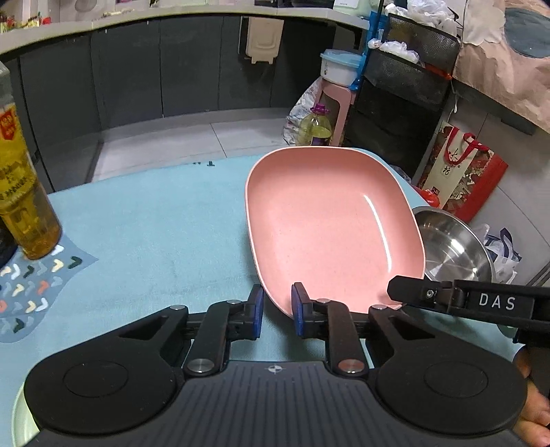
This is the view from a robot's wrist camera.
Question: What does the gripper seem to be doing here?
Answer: It seems to be holding a pink plate up on its edge over the table.

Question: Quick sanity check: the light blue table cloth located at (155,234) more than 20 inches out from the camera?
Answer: No.

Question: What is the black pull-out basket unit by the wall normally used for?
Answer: Storing household items

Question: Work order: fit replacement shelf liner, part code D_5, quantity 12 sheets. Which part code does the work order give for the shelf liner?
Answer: The part code for the shelf liner is D_5.

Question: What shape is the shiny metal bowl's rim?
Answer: Round

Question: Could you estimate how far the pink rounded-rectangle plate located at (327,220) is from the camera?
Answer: 8.1 inches.

